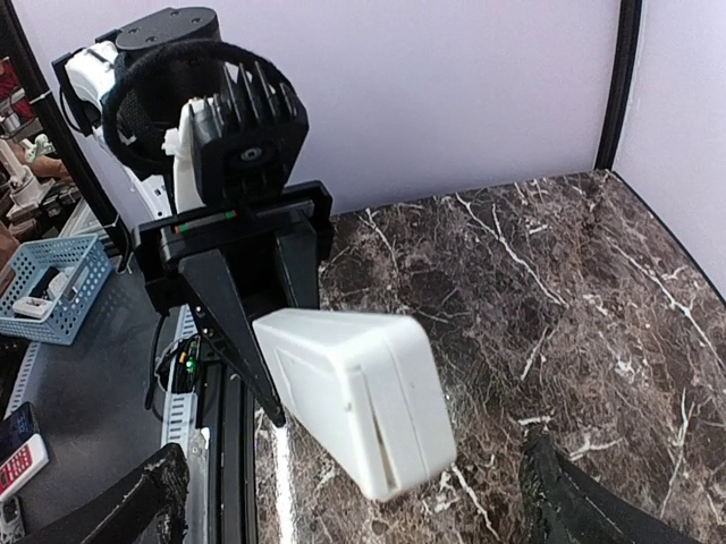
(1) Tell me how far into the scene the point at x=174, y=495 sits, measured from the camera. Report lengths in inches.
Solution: 3.3 in from the camera.
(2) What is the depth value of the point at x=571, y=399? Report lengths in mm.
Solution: That's 384 mm.
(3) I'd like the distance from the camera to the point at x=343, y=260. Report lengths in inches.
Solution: Depth: 23.3 in.
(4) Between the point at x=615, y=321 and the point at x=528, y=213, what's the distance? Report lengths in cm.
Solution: That's roughly 24.0 cm.
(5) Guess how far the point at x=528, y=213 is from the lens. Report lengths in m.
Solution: The camera is 0.602 m from the point at x=528, y=213.
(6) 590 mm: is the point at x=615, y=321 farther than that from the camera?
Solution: no
